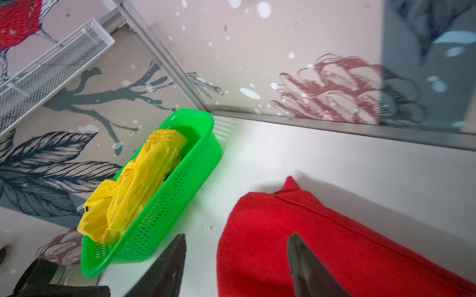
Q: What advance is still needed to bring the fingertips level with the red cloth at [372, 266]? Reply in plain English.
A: In the gripper's forward direction, the gap from the tips to the red cloth at [372, 266] measures 1.2 in.
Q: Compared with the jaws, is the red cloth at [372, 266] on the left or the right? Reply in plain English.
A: In this image, the red cloth at [372, 266] sits on the gripper's right.
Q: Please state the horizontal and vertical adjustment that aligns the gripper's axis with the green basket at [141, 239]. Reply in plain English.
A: The sideways and vertical offset from the gripper's axis to the green basket at [141, 239] is 7.4 in left and 8.5 in down.
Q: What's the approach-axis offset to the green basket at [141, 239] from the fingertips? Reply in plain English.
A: Along where the gripper points, the separation between its tips and the green basket is 6.2 in.
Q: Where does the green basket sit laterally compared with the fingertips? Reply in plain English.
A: The horizontal offset in the image from the tool tip to the green basket is 7.4 in left.
